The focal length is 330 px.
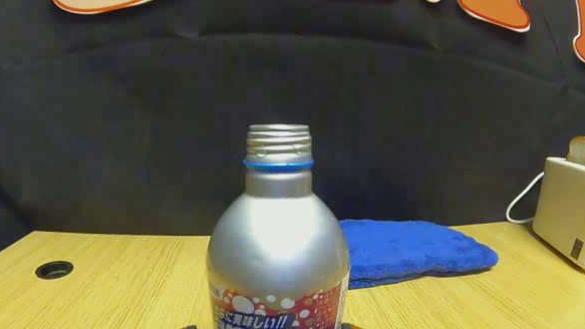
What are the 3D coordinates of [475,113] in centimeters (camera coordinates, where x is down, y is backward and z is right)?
(-9.8, -44.6, 28.9)

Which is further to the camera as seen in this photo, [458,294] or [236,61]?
[236,61]

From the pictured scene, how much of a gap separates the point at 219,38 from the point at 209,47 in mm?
17

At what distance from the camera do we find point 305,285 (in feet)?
0.328

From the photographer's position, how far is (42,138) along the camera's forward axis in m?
0.358

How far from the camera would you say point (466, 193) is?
0.487 metres

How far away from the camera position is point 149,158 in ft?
1.291

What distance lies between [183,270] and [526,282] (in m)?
0.420

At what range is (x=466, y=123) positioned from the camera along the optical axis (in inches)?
17.60

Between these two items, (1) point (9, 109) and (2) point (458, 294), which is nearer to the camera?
(2) point (458, 294)

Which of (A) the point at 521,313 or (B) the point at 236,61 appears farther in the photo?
(B) the point at 236,61

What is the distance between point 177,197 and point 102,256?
139 mm

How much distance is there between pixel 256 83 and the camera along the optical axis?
14.97 inches

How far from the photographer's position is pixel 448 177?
46.9cm

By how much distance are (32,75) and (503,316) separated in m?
0.654

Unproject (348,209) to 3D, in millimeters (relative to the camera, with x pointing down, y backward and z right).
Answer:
(72, -453, 82)

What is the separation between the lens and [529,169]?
19.26 inches

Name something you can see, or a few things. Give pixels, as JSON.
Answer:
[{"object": "silver water bottle", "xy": [278, 263]}]
